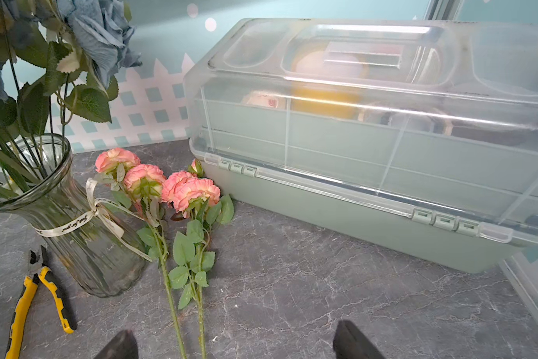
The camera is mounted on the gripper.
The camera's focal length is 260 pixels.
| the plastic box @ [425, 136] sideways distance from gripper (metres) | right 0.185 |
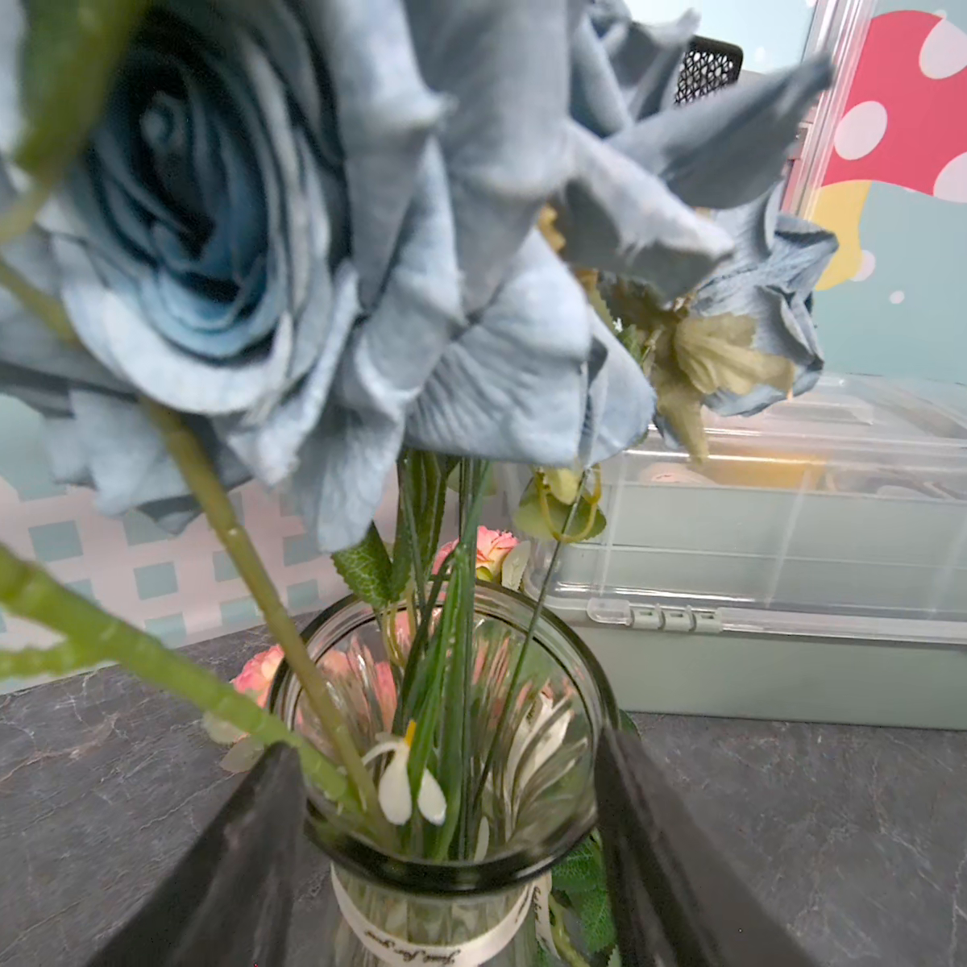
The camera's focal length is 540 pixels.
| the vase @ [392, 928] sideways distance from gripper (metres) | left 0.015 |
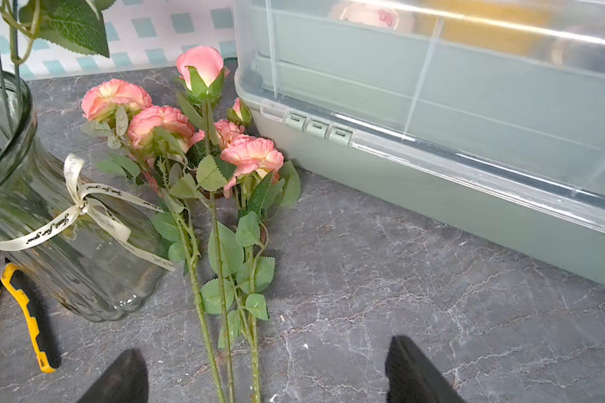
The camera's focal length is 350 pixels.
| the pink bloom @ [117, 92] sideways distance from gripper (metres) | left 0.167 |
